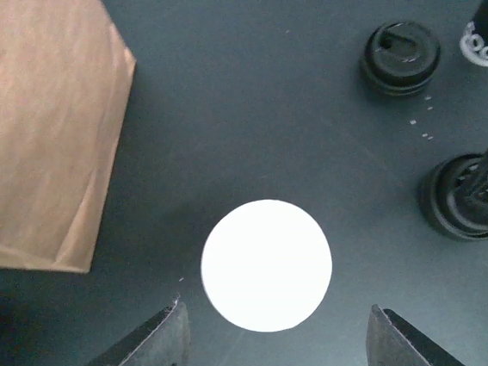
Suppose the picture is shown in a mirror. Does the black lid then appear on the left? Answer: yes
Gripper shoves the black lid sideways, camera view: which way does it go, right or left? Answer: right
